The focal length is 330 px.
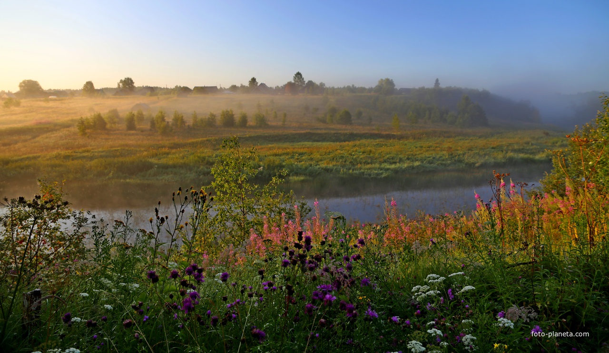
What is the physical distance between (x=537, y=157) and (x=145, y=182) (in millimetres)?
27000

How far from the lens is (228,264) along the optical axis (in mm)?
3848

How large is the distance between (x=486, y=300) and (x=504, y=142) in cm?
3322

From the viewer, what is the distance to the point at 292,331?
6.21 ft

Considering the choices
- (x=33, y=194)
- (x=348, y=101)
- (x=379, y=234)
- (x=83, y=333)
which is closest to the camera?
(x=83, y=333)

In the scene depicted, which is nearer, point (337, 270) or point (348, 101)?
point (337, 270)

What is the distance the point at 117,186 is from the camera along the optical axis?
16.9 meters

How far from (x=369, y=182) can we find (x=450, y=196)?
442cm

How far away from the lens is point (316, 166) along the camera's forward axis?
1983cm

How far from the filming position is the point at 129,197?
15.3 meters

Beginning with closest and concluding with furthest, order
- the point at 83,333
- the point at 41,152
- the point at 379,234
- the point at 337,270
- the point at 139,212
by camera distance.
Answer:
the point at 337,270, the point at 83,333, the point at 379,234, the point at 139,212, the point at 41,152

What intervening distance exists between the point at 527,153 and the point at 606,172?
82.5 feet

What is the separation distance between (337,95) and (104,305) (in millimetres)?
49893

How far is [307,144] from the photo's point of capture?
26859 millimetres

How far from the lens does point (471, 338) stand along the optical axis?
156 centimetres

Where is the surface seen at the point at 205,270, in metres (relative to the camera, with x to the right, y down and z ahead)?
(-0.94, 0.90, 3.16)

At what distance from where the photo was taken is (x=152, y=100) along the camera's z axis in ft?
101

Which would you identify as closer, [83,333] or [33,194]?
[83,333]

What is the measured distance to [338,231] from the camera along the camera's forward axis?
9.37ft

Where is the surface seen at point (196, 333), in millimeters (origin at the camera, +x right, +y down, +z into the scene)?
(-589, 857, 1811)

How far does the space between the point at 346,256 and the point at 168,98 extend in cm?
3444

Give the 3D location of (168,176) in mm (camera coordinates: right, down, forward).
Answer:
(-7354, -13, 17938)

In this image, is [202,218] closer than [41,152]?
Yes
